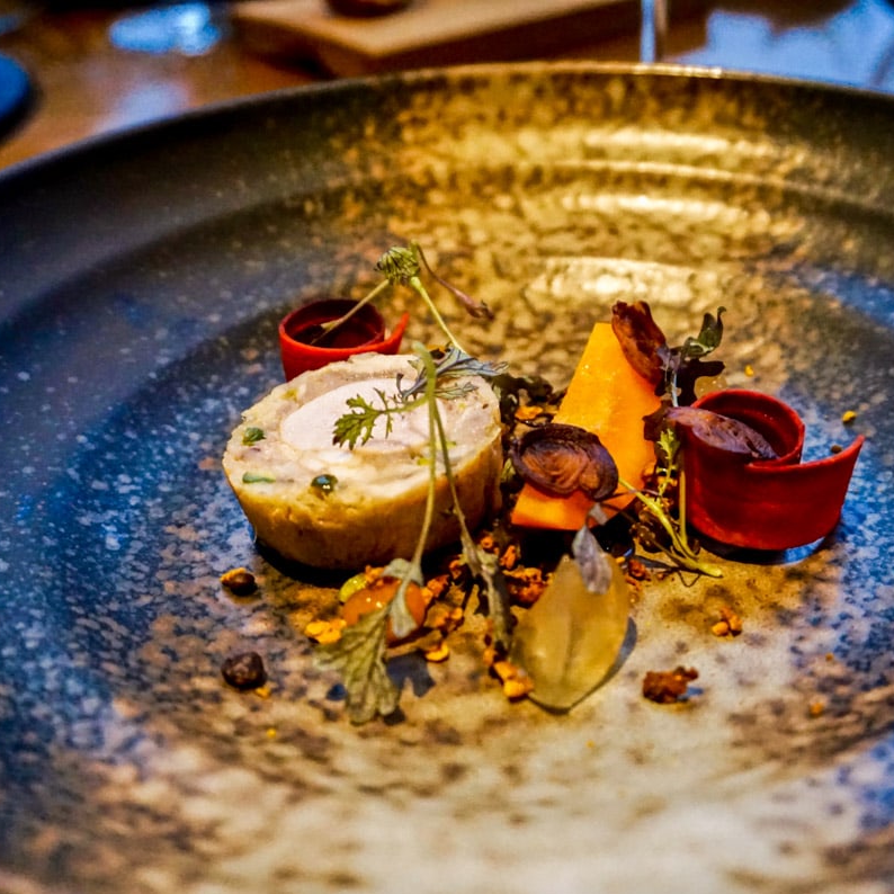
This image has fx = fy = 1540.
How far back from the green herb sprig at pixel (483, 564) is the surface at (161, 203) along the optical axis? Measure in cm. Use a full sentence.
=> The difference in camera distance, the surface at (161, 203) minus the green herb sprig at pixel (483, 564), is 9.5 centimetres.
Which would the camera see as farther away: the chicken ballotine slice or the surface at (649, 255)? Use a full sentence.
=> Of the chicken ballotine slice and the surface at (649, 255), the one with the larger depth is the surface at (649, 255).
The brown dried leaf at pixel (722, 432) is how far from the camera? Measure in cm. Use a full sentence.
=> The depth of the brown dried leaf at pixel (722, 432) is 26.9 centimetres.
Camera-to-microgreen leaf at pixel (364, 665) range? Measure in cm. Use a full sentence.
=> From where the picture was taken, the microgreen leaf at pixel (364, 665) is about 24.5 centimetres away.
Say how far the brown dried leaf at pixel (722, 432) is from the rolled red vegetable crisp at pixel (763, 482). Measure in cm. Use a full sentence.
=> From the brown dried leaf at pixel (722, 432) to the rolled red vegetable crisp at pixel (763, 482) it is 1.1 centimetres.
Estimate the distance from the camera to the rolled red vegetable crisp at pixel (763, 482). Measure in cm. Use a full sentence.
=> The rolled red vegetable crisp at pixel (763, 482) sits 26.7 centimetres from the camera.
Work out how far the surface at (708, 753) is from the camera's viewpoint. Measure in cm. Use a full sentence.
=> Measured from the camera, the surface at (708, 753) is 23.9 centimetres away.
